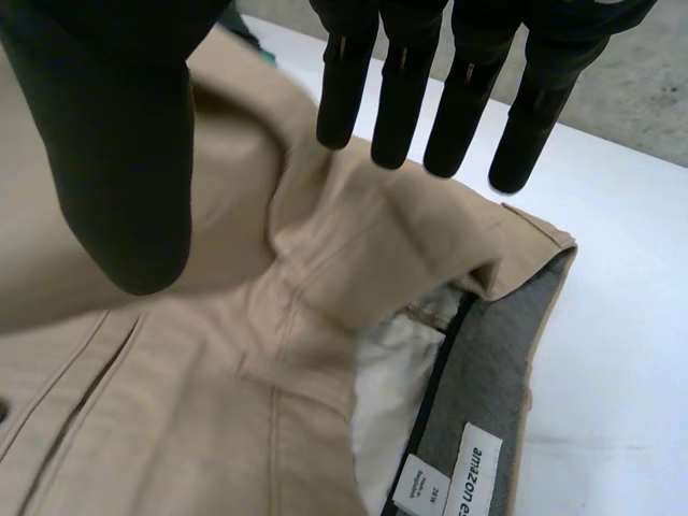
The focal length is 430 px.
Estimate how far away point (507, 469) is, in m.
0.187
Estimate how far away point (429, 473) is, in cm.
18.0
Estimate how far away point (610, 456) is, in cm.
19.9
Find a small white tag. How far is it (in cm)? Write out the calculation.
Pixel: (421, 491)
Edges: (399, 480), (447, 497)
Span in pixels = √((447 - 399)² + (497 - 480)²) = 51 px
Physical span ≈ 2.0 cm
Distance = focal length × physical span / span in pixels = 430 × 2.0 / 51 = 16.9 cm
